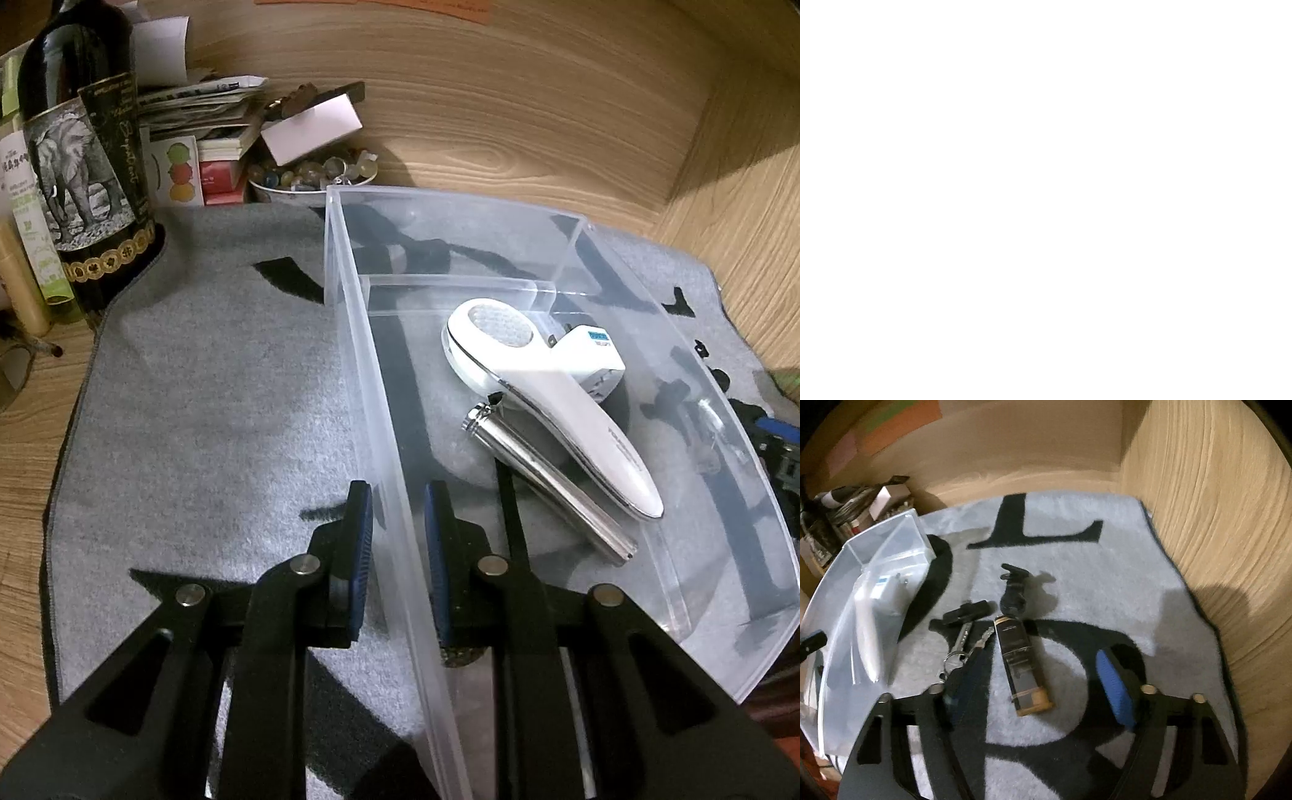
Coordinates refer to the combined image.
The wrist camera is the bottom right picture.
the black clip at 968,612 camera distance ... 158 millimeters
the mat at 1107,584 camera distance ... 166 millimeters
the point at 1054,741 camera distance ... 96 millimeters
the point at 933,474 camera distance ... 265 millimeters
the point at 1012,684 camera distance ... 115 millimeters
